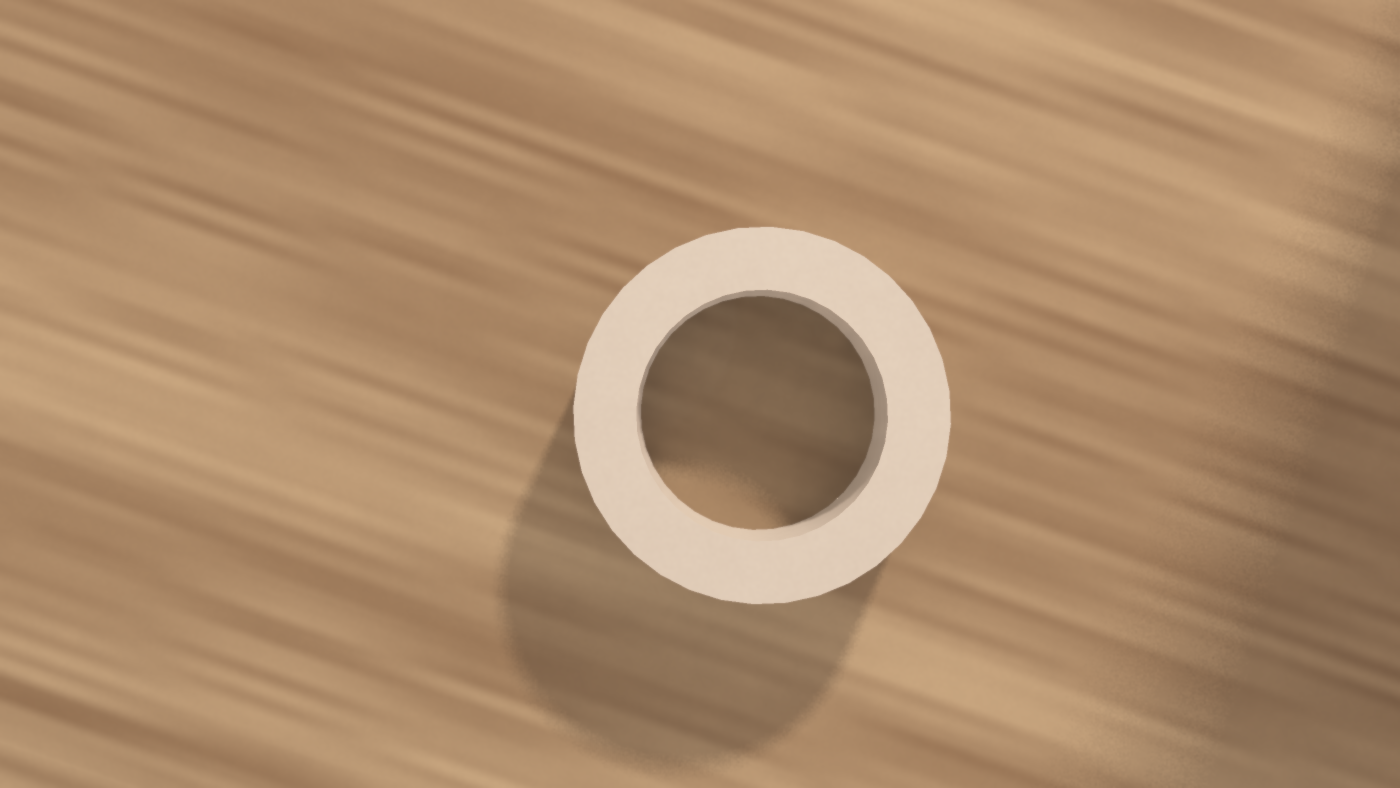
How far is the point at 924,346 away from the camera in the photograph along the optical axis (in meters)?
0.25

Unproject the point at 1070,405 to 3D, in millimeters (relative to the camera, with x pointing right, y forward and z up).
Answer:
(51, 269, -2)

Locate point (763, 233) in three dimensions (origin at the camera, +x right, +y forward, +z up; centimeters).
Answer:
(0.8, 25.0, 2.0)

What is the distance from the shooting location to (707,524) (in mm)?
257

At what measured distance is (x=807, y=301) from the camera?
257 millimetres

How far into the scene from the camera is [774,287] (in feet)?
0.82

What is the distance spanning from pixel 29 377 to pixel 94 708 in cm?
4.6

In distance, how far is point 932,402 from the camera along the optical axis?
250 millimetres

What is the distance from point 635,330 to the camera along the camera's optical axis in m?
0.25

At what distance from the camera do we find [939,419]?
0.819 feet

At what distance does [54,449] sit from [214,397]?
23 millimetres

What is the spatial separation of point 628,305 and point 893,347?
0.03m

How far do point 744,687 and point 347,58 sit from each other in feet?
0.33

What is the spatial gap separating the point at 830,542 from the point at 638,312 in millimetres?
38

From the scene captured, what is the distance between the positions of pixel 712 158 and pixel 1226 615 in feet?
0.31

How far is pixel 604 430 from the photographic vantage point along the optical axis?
0.819ft

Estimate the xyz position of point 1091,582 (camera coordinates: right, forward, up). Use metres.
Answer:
(0.054, 0.269, -0.026)

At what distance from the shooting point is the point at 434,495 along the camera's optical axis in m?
0.27
